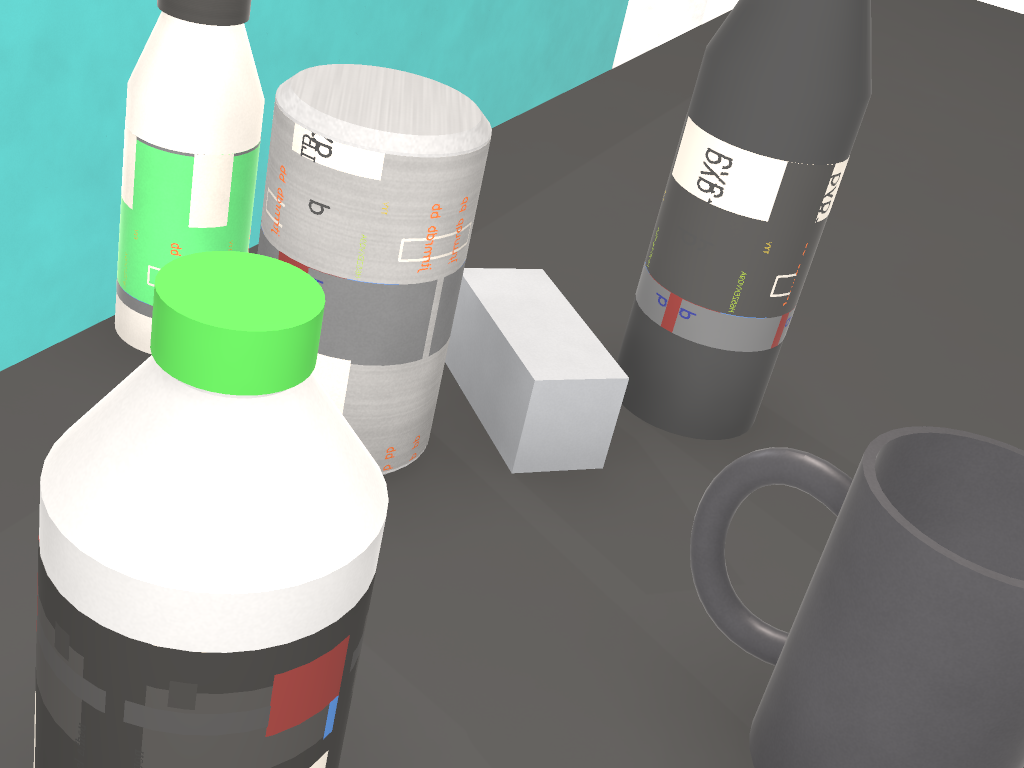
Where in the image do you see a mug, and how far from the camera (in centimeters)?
[887, 606], 29.9 centimeters

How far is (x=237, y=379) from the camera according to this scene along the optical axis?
0.726ft

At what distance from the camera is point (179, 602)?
8.78 inches

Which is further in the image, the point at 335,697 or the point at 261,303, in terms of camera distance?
the point at 335,697

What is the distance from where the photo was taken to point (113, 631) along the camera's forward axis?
0.229 m

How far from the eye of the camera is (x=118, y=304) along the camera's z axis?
18.39 inches

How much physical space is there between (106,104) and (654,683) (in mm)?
585

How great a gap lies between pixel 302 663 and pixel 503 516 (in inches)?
7.36

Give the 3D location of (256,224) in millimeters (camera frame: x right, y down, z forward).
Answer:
(-204, -127, 1020)

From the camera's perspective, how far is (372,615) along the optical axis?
370 millimetres

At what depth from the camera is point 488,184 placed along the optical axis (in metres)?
0.672

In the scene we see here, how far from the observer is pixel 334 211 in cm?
37.1

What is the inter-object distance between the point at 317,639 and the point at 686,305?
26.1 cm

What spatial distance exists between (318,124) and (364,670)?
15.4cm

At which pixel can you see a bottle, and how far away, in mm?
(208, 541), 223 mm

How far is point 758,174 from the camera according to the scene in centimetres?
43.9

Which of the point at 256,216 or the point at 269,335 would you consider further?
the point at 256,216

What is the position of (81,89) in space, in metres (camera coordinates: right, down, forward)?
(-0.261, -0.179, 0.775)

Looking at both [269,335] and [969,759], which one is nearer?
[269,335]
